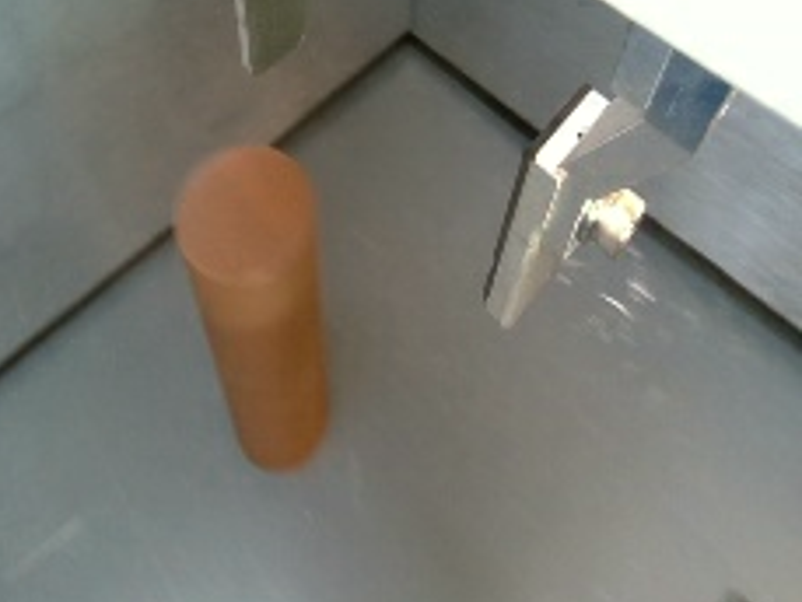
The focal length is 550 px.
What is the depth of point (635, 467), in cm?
22.5
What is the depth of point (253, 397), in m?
0.188
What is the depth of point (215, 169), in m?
0.168
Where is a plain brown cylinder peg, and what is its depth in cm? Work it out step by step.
Position in the image: (246, 218)
Edge pixels: (202, 311), (317, 304)
Size in the image = √((317 − 202)² + (311 − 304)²) = 115 px
Actual size ≈ 3.6 cm
Depth = focal length × actual size / size in the image = 550 × 3.6 / 115 = 17.2 cm
